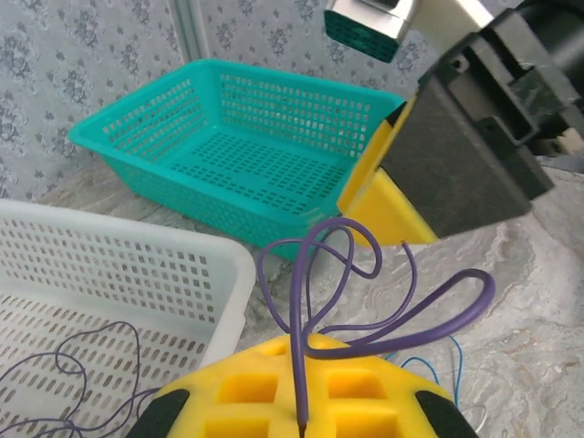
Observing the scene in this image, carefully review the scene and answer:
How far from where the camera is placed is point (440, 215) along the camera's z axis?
13.2 centimetres

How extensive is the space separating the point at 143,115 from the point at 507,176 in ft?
1.62

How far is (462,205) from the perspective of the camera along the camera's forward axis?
130 mm

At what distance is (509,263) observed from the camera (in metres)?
0.39

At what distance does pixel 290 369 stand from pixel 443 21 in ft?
0.53

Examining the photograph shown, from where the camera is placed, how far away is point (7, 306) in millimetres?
371

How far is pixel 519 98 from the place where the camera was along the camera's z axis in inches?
4.99

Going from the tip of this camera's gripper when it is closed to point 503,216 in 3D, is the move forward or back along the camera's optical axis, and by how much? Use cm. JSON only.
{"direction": "forward", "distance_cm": 3.5}

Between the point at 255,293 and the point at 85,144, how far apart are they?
25.9 centimetres

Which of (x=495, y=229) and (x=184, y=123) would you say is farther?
(x=184, y=123)

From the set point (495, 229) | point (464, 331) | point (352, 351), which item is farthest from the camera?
point (495, 229)

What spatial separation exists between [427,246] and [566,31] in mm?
296

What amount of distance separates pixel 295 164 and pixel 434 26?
0.37m

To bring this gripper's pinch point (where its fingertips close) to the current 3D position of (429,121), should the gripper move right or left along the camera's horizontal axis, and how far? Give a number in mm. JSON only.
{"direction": "right", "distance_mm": 45}

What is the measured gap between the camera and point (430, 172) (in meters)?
0.13

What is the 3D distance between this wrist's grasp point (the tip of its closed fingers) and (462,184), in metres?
0.08

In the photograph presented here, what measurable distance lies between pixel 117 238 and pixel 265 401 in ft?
0.92

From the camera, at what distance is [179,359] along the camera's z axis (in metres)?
0.32

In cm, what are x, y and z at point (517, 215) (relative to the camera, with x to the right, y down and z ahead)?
(7.9, -0.1, 12.7)

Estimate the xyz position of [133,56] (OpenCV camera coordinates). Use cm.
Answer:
(-28.2, -28.3, 61.4)

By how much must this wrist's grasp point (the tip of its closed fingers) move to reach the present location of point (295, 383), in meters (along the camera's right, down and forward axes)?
(-0.002, -0.005, -0.028)

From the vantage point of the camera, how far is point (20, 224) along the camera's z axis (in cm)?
33.6

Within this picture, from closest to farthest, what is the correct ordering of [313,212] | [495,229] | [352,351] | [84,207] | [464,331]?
[352,351] → [313,212] → [464,331] → [495,229] → [84,207]

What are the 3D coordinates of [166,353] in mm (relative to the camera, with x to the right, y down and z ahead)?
(-120, 124, 328)

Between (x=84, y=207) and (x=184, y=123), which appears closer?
(x=84, y=207)

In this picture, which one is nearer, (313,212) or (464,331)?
(313,212)

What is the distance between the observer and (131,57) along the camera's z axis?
611mm
